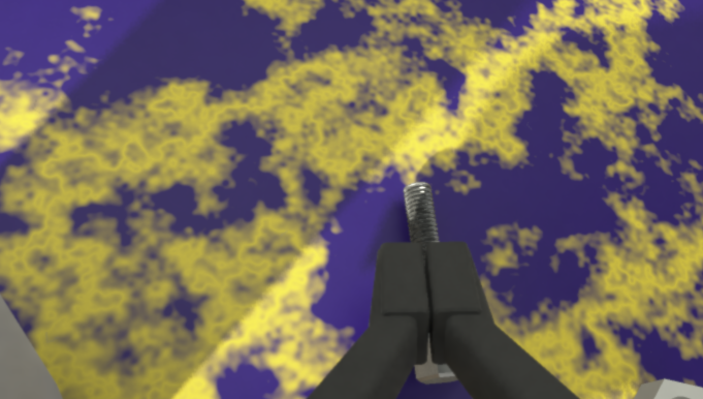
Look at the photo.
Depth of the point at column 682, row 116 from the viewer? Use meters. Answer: 0.206
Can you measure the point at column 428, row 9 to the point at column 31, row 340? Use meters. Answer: 0.152
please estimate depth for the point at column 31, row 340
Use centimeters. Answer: 14.0
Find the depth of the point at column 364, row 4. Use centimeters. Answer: 20.0
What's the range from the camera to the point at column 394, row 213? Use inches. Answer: 6.7
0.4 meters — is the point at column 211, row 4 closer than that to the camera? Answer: yes
